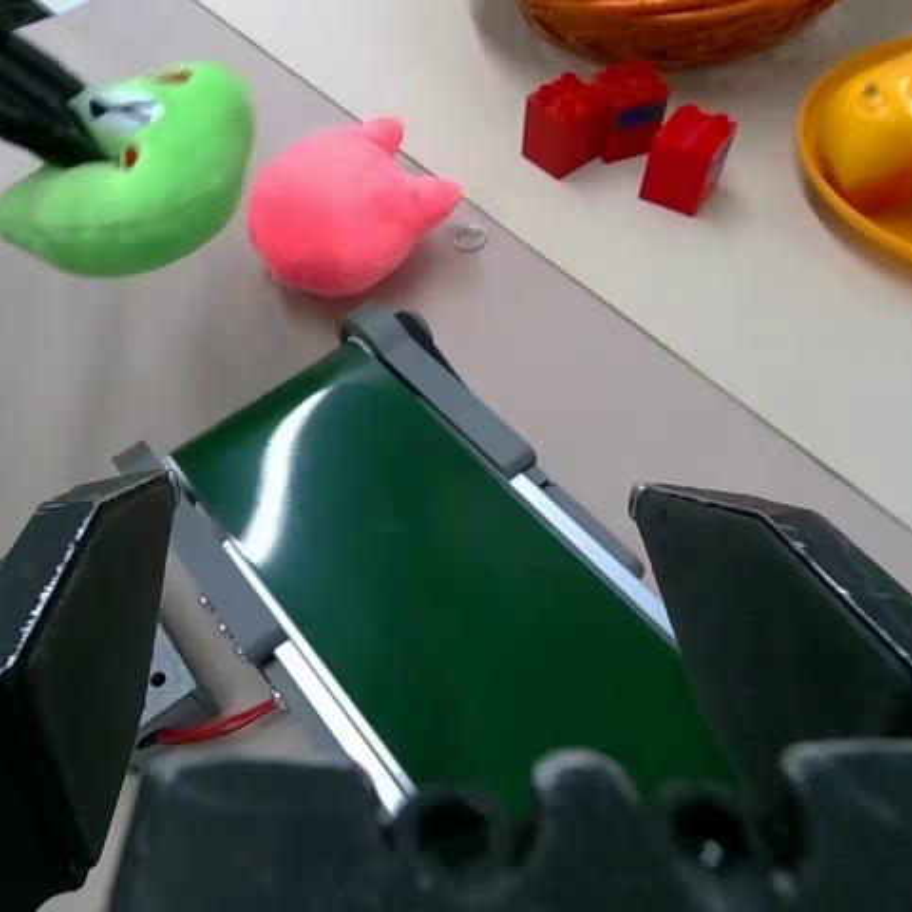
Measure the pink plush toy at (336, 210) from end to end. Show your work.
True span ~ 7.8 cm
Edge pixels: (270, 269), (394, 160)
Apparent span = sqrt((394 - 270)**2 + (269 - 160)**2) = 165 px
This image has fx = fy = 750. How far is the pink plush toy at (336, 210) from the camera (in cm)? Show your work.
Distance = focal length * true span / apparent span = 750 * 7.8 / 165 = 35.5 cm
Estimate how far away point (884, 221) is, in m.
0.356
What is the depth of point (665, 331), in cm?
34.4
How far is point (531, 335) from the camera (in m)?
0.352
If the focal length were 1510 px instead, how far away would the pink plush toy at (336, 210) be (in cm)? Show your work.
Distance = focal length * true span / apparent span = 1510 * 7.8 / 165 = 71.4 cm
